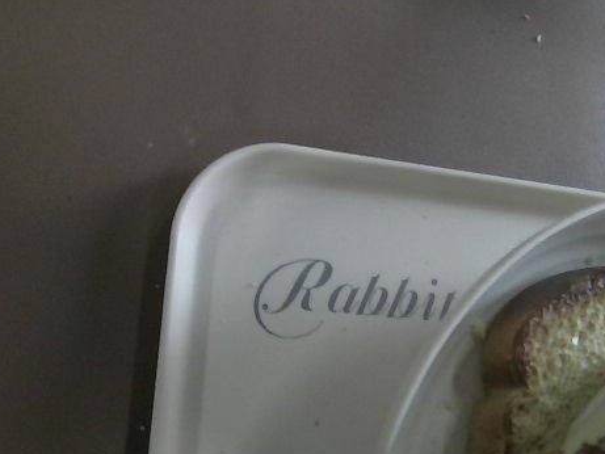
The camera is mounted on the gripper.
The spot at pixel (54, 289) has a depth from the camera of 182 mm.
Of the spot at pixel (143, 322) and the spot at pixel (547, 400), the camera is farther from the spot at pixel (143, 322).
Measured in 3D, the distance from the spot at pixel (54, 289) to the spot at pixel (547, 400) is 140 mm.
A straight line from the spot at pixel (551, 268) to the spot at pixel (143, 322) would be 124 mm long.
